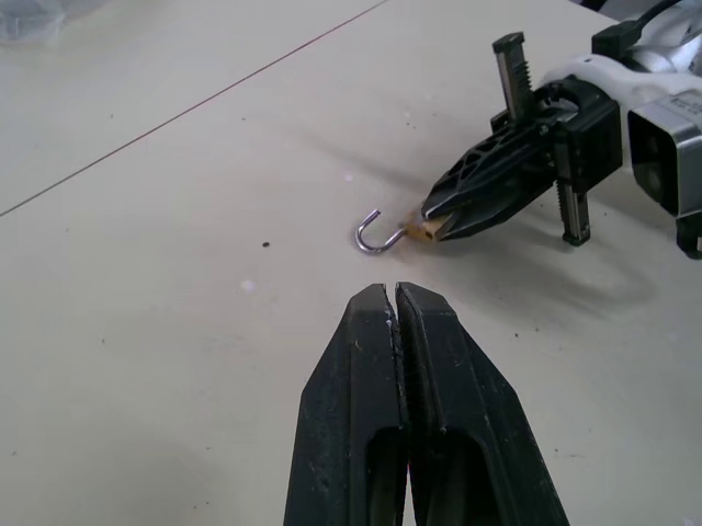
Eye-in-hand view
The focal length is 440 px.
Distance, the surface at [235, 310] to the surface at [398, 412]?
a. 120 mm
b. 207 mm
a
Distance, the surface at [603, 338] to the surface at [612, 356]?
10 mm
Distance, the surface at [479, 194] to the surface at [299, 66]?
a. 570 mm
b. 170 mm
c. 254 mm
d. 380 mm
b
camera-to-surface at [603, 338] minus camera-to-surface at [398, 412]?
a. 281 mm
b. 36 mm
c. 141 mm
d. 71 mm
c
Tell me whether the surface at [479, 194] is closer to the camera than the surface at [299, 66].
a. No
b. Yes
b
From where this photo was taken, how far away is the surface at [612, 356]?
a. 197 mm
b. 354 mm
c. 109 mm
d. 61 mm
a
Please identify which of the surface at [477, 278] and the surface at [235, 310] is nearest the camera.
a. the surface at [235, 310]
b. the surface at [477, 278]
a
